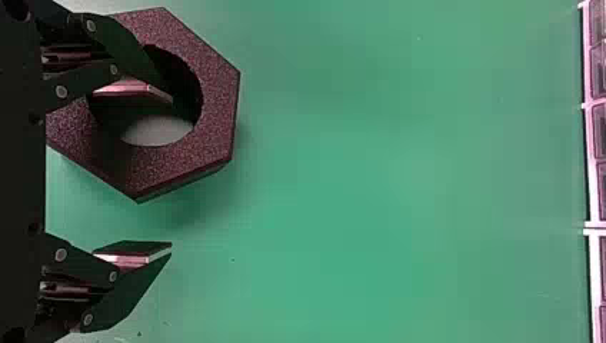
Q: Between the spot at column 376, row 112 and the spot at column 566, row 153, how far is it (cm)? Number only.
A: 28.7
Q: If I'm looking through this camera, how far away is the spot at column 435, row 79 (cm)? Number only.
A: 30.2
Q: So how far away from us is the spot at column 376, row 112 in this picture (cm)? Number only.
A: 26.9
Q: What's the length of the vector from the spot at column 233, row 286 to the spot at column 435, row 79 (cm)? Number only.
A: 26.2
Q: Tell me which of the spot at column 89, row 192 and the spot at column 566, row 153 is more distant from the lens.
A: spot at column 566, row 153
Q: I'd like the distance from the camera to the spot at column 400, row 109. I need it in cm. Number only.
A: 28.0
Q: Depth to the spot at column 233, row 286, please. I need it in cm. Number only.
A: 20.3
